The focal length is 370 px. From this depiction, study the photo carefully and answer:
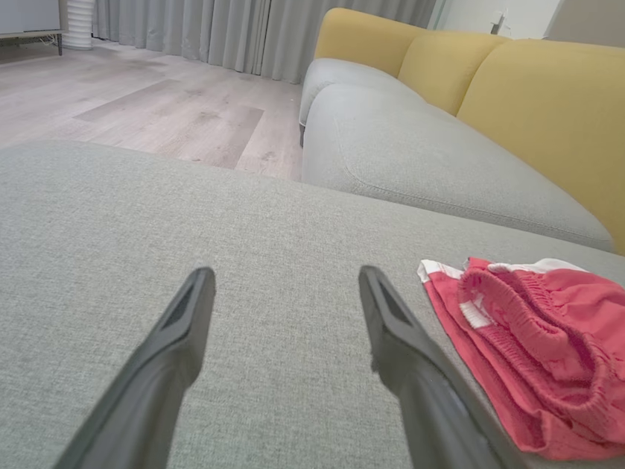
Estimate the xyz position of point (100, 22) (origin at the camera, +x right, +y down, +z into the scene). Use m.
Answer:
(-1.970, -1.976, 3.253)

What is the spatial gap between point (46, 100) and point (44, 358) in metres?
1.899

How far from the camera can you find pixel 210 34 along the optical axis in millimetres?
3345

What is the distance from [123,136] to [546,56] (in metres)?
1.497

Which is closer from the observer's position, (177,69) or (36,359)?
(36,359)

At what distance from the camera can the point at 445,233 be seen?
400 mm

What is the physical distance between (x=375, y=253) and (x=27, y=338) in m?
0.253

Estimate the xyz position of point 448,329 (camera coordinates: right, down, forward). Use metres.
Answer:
(0.092, 0.065, 0.251)

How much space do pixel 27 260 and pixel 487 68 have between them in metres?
1.644

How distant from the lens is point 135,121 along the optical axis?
1.604 metres

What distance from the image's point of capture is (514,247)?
1.338 ft

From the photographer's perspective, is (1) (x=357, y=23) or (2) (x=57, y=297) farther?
(1) (x=357, y=23)

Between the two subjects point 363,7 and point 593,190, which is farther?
point 363,7

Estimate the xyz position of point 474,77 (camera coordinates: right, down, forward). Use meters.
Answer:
(0.659, -0.640, 1.549)

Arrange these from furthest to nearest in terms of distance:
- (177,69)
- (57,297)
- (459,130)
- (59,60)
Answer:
(177,69)
(59,60)
(459,130)
(57,297)

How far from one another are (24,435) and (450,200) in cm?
63.3

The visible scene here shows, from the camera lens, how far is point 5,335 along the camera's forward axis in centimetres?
17.3

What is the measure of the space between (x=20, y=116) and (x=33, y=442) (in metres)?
1.688

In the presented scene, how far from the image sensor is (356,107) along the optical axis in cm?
105.6

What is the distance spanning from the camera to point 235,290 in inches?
9.41

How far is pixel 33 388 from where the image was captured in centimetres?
15.6

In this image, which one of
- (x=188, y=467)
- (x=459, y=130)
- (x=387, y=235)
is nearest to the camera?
(x=188, y=467)

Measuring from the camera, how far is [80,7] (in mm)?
2531
